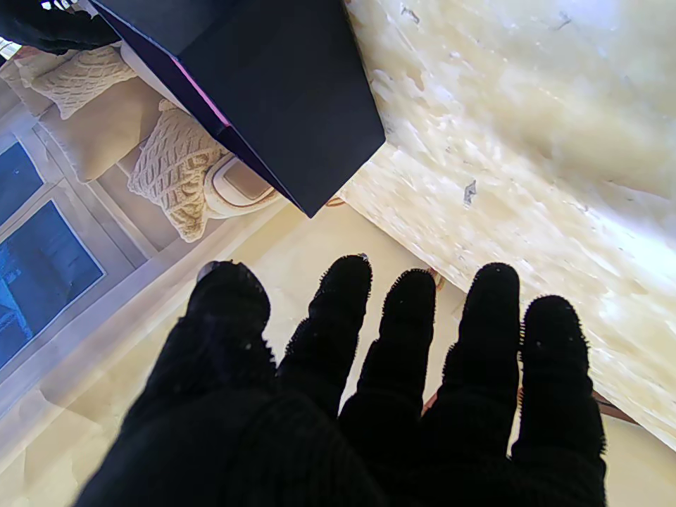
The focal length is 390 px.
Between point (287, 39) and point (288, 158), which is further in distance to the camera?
point (288, 158)

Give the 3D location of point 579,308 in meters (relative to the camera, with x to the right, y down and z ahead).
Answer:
(0.159, 0.036, 0.247)

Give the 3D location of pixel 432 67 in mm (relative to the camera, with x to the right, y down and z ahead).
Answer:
(41, -81, 168)

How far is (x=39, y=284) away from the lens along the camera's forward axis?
60.9cm

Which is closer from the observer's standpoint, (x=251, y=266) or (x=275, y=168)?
(x=275, y=168)

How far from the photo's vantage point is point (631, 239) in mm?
158

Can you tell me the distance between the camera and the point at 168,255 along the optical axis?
1.876 ft

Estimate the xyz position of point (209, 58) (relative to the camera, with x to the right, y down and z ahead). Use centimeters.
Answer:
(-5.0, -7.6, 15.1)

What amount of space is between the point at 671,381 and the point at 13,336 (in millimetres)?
777

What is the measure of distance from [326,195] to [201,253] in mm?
374

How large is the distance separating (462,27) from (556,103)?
0.141ft

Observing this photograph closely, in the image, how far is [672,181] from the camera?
0.397ft

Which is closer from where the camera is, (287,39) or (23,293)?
(287,39)

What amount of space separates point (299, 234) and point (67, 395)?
0.379 metres

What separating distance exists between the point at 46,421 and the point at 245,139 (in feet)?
1.789

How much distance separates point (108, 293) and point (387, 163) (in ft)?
1.558

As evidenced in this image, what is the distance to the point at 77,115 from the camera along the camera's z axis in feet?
2.706

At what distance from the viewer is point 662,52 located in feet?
0.312

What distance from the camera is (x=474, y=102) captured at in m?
0.165

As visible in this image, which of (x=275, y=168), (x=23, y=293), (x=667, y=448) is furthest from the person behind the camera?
(x=23, y=293)

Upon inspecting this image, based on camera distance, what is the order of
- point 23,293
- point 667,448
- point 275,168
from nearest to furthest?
point 275,168 < point 667,448 < point 23,293

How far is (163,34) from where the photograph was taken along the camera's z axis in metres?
0.153

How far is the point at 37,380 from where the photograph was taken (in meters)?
0.536
